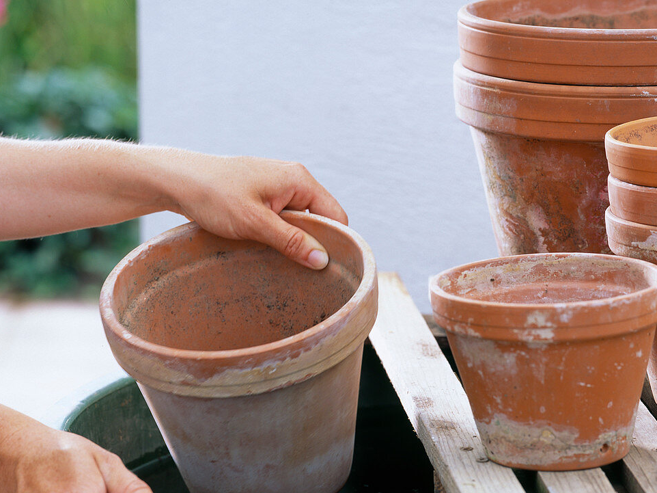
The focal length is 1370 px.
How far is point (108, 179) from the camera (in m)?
1.049
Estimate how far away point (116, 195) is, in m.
1.059
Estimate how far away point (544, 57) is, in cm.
105.1
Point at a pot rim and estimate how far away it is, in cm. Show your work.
Location: (248, 350)
Edges: (102, 318), (375, 280)
Span in pixels = √((375 − 102)² + (318 − 280)²) = 276 px
Actual span ≈ 18.5 cm
Distance from the camera = focal length × actual span ÷ span in pixels = 1370 × 18.5 ÷ 276 = 91.8 cm
